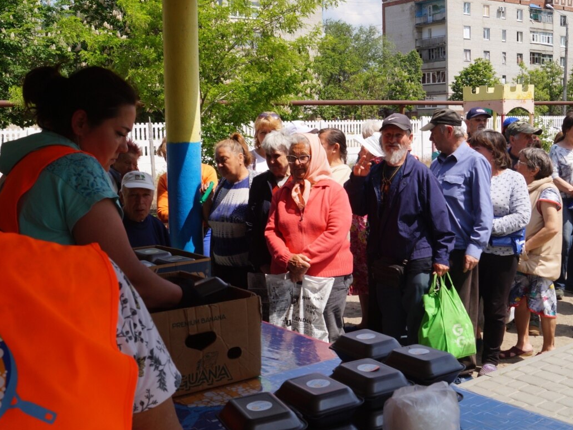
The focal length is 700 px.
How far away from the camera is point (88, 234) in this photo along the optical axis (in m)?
2.04

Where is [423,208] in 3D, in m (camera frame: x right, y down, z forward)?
(0.94, -0.05, 4.73)

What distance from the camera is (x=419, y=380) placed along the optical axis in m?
2.07

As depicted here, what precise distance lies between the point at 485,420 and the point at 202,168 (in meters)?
4.61

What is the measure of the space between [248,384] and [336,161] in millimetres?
3584

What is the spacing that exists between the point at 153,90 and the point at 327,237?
628 centimetres

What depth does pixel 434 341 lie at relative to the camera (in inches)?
175

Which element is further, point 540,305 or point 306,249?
point 540,305

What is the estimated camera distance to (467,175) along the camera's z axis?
16.5ft

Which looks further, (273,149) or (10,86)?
(10,86)

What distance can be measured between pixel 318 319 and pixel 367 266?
25.1 inches

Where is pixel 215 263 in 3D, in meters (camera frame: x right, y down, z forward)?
(-0.56, 0.38, 5.53)

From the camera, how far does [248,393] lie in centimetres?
238

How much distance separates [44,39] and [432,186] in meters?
19.1

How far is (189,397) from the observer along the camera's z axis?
7.91 feet

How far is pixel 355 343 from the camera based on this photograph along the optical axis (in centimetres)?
236

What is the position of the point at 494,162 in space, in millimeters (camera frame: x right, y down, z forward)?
(1686, -424, 5535)

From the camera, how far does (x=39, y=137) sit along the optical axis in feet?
7.43

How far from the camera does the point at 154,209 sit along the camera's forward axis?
1038cm

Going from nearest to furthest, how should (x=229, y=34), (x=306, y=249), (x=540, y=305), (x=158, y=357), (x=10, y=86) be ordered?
(x=158, y=357) < (x=306, y=249) < (x=540, y=305) < (x=229, y=34) < (x=10, y=86)

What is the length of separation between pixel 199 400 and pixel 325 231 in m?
2.41

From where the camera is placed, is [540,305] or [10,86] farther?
[10,86]

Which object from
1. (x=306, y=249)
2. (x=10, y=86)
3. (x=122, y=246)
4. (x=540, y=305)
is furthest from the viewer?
(x=10, y=86)
